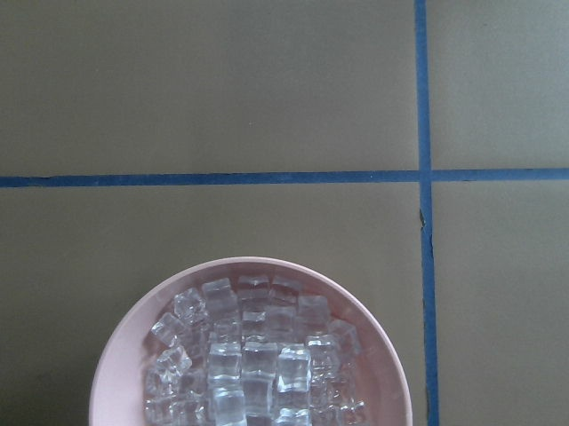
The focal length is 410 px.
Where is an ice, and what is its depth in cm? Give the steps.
Pixel: (260, 355)
Endpoints: (243, 359), (277, 360)
Apparent size = sqrt((277 - 243)^2 + (360 - 359)^2) = 34 px
Actual size ≈ 2.5 cm
Depth = focal length * actual size / apparent size = 410 * 2.5 / 34 = 30.1 cm
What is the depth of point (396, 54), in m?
0.366
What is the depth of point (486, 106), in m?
0.361
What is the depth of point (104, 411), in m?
0.270
